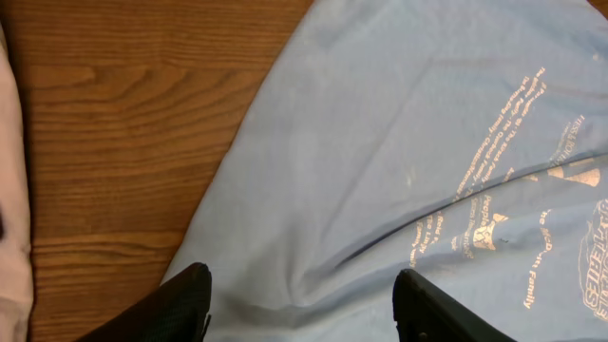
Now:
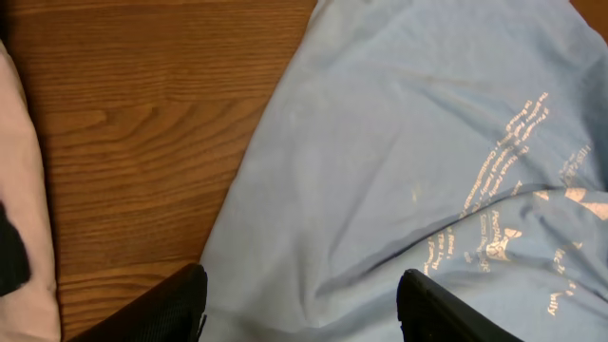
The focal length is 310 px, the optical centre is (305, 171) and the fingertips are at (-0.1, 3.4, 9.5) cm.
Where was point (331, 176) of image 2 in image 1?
[327, 157]
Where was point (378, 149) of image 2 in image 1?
[376, 131]
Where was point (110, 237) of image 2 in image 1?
[92, 201]
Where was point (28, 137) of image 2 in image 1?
[8, 89]
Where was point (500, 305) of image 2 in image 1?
[480, 290]
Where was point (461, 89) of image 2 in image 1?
[462, 67]
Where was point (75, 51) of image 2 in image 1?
[65, 1]
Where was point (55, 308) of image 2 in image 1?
[29, 270]
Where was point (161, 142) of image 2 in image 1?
[153, 107]
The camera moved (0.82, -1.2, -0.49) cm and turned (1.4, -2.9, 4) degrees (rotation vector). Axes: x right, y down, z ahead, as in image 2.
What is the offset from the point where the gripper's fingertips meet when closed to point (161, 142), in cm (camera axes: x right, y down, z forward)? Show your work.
Match in image 1: (153, 107)
Lens distortion: small
Without the rotation = (153, 107) rotated by (-1.4, 2.9, -4) degrees = (169, 126)
Parallax in y = 126 − 142 = -16 px
Pixels from centre = 126 − 171 = -45 px
Depth = (focal length × move down − pixels from centre × move ahead) ÷ parallax = (310 × (-1.2) − (-45) × (-0.49)) ÷ (-16) = (-372 − 22.05) ÷ (-16) = -394.05 ÷ (-16) = 24.6 cm
Right of the camera ≈ -11.6 cm
Down from the camera ≈ -2.4 cm
Offset = (right, down, depth) − fingertips = (-11.6, -2.4, 24.6) − (-0.1, 3.4, 9.5) = (-11.5, -5.8, 15.1) cm
Between the fingers? no
